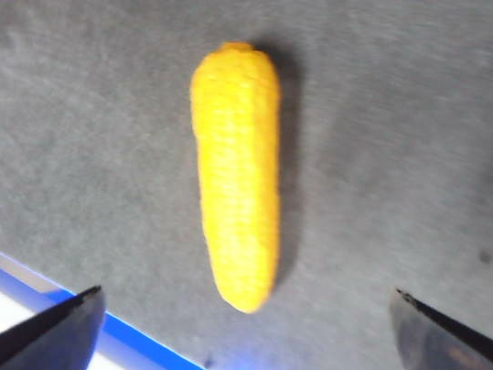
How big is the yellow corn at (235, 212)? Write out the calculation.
Physical size ≈ 13.4 cm
Opposite edges: (235, 42), (235, 307)
Size in the image = 307 − 42 = 265 px
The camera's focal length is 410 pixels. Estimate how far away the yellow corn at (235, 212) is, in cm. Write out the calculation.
Distance = focal length × physical size / size in the image = 410 × 13.4 / 265 = 20.7 cm
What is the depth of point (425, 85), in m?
0.209
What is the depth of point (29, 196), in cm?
27.3
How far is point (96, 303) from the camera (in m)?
0.116
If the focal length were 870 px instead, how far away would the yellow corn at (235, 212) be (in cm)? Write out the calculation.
Distance = focal length × physical size / size in the image = 870 × 13.4 / 265 = 44.0 cm
